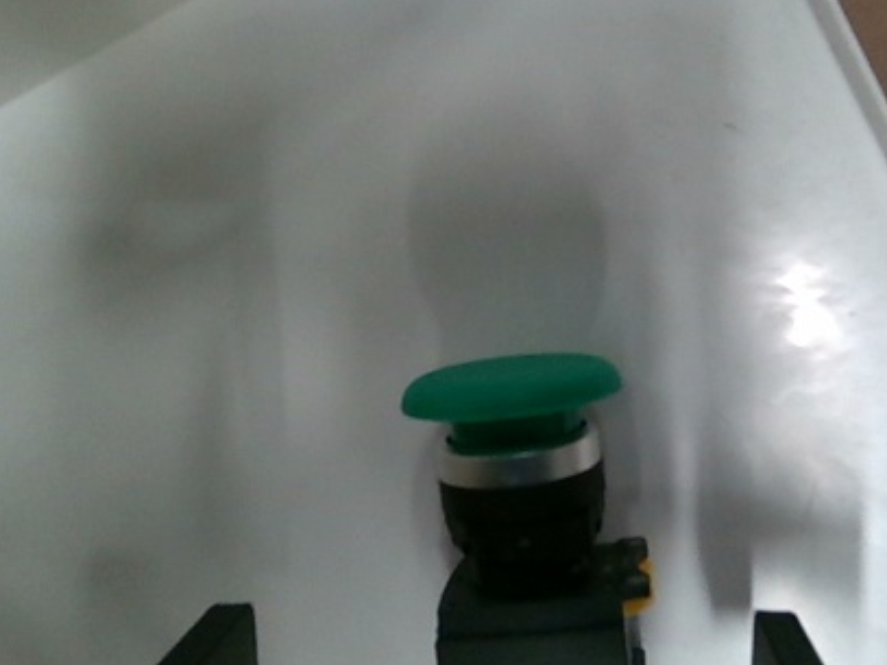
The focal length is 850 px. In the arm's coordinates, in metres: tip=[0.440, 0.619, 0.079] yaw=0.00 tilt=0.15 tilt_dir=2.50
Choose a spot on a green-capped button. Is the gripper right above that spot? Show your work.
Green-capped button: at (506, 406)
Spot straight below the gripper: (512, 630)
Error right in the picture: about 0.000 m
Error up in the picture: about 0.045 m
Picture right, in the arm's axes = (cos(yaw), sin(yaw)) = (cos(0.00), sin(0.00)) = (1.000, 0.000)
Picture up, in the arm's axes = (-sin(yaw), cos(yaw)) = (0.000, 1.000)
Move = error right * picture right + error up * picture up = 0.000 * (1.000, 0.000) + 0.045 * (0.000, 1.000) = (0.000, 0.045) m
Goal = tip + move = (0.440, 0.619) + (0.000, 0.045) = (0.440, 0.664) m
Distance to move = sqrt(0.000^2 + 0.045^2) = 0.045 m
Lined up (within 0.02 m)? 0.045 >= 0.02, so no
